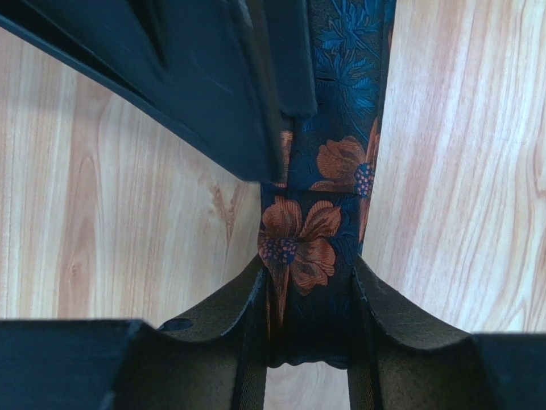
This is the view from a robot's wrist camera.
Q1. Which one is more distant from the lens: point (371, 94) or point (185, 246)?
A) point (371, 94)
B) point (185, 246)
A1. B

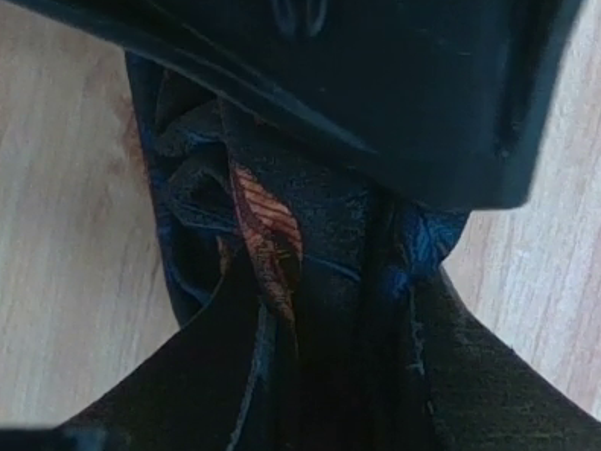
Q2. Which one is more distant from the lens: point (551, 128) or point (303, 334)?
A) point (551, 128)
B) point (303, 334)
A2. A

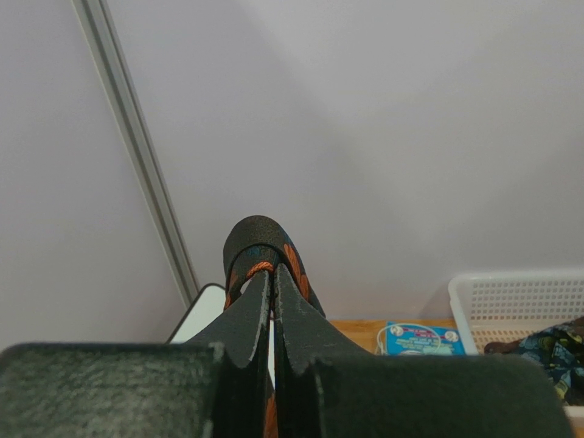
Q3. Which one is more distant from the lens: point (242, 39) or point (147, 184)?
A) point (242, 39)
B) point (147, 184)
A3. B

